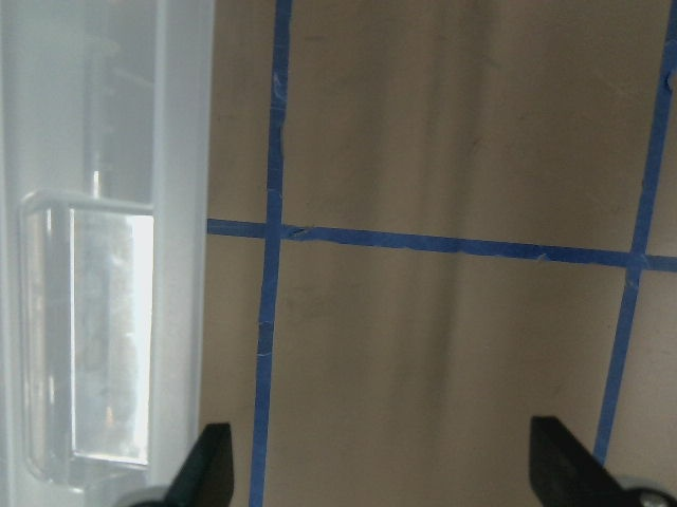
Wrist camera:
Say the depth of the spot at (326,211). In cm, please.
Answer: 31.6cm
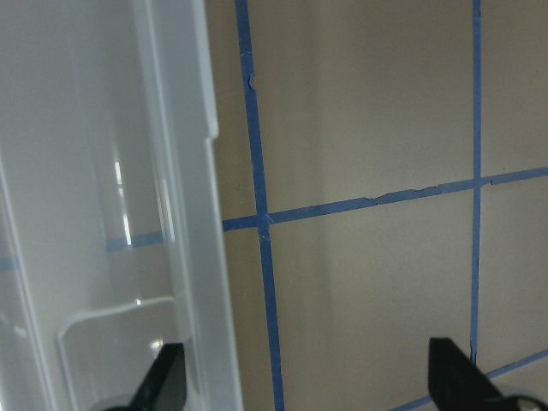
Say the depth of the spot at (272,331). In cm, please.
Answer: 36.6cm
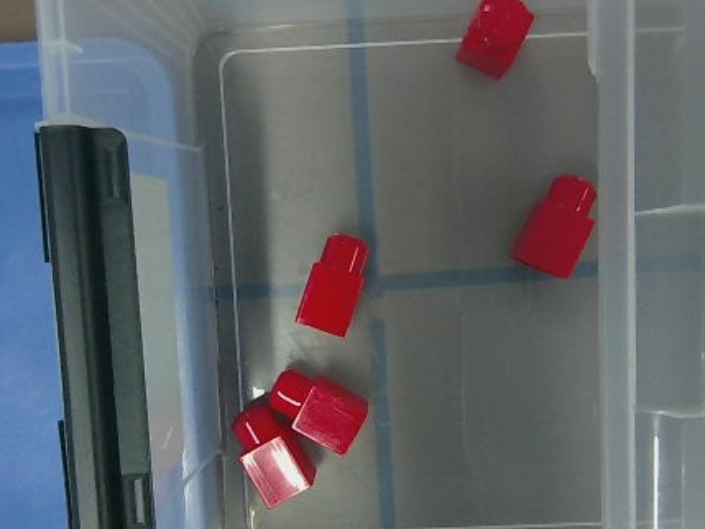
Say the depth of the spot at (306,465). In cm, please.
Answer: 45.3cm
